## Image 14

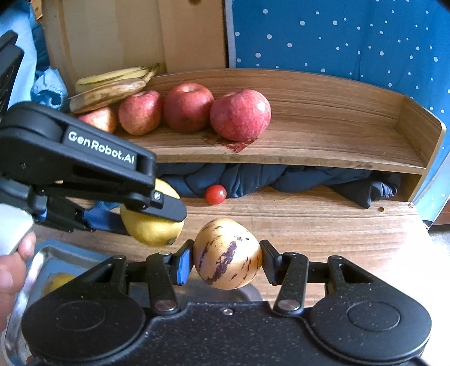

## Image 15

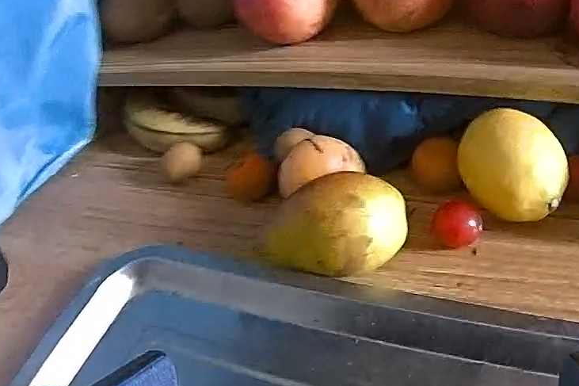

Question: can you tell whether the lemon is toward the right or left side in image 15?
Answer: Right.

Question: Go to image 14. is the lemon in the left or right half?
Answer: Left.

